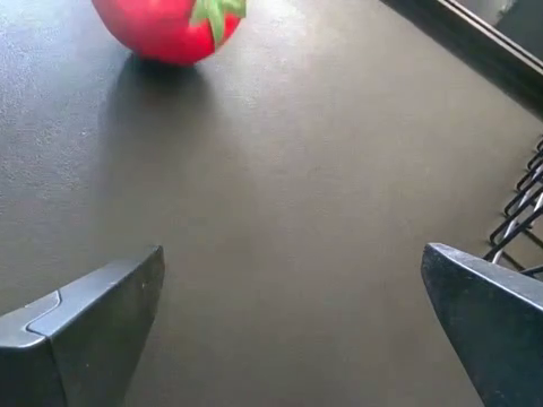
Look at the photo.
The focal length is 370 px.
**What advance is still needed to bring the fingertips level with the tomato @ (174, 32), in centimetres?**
6.3cm

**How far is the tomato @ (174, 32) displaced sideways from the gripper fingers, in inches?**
left: 1.9in

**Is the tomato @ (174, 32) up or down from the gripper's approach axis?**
up

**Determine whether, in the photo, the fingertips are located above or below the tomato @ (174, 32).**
below

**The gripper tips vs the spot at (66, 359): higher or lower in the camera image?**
higher

